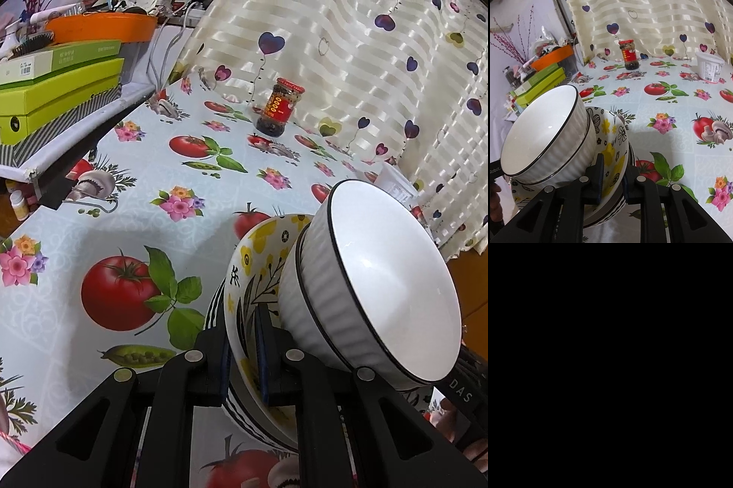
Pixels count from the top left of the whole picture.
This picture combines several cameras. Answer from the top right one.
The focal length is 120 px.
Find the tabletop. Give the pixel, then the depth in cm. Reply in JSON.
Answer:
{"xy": [676, 134], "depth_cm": 18.6}

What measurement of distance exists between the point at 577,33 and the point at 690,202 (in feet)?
2.19

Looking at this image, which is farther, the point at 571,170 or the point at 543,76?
the point at 543,76

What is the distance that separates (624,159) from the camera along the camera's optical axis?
0.300 feet

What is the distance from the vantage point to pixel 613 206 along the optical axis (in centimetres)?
8.1

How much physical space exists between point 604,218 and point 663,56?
682mm

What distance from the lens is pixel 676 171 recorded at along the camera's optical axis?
14.1cm

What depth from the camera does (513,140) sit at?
0.11 metres

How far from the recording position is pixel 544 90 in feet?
1.54

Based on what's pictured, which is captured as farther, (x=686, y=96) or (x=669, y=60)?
(x=669, y=60)

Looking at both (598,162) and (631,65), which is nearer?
(598,162)

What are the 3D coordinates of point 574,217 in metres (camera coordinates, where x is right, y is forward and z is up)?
(-0.019, 0.041, -0.049)

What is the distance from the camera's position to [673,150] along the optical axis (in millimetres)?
168

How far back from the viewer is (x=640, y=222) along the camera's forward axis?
4.09 inches

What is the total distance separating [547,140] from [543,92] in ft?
1.42

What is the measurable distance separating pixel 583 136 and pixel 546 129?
0.284 feet

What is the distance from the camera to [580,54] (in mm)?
657

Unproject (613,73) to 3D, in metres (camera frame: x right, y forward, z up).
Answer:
(0.008, 0.484, 0.213)
